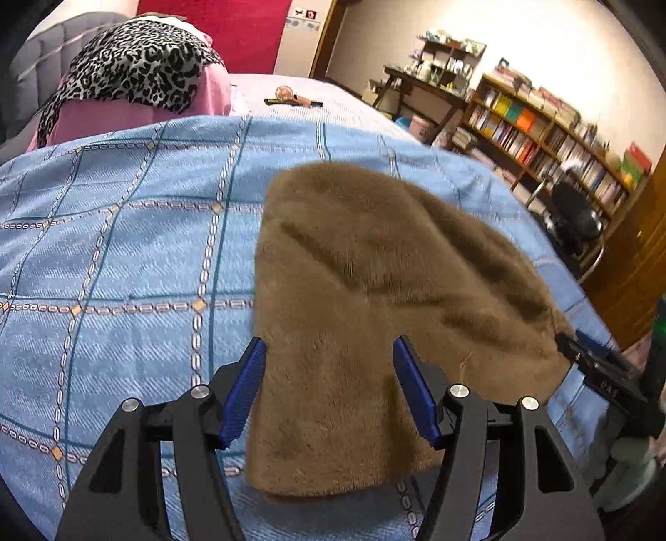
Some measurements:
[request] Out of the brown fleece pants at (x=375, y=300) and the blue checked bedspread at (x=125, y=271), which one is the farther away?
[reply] the blue checked bedspread
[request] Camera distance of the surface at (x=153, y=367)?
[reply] 14.6 centimeters
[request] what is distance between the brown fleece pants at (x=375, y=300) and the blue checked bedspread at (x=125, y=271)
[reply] 21.9 centimeters
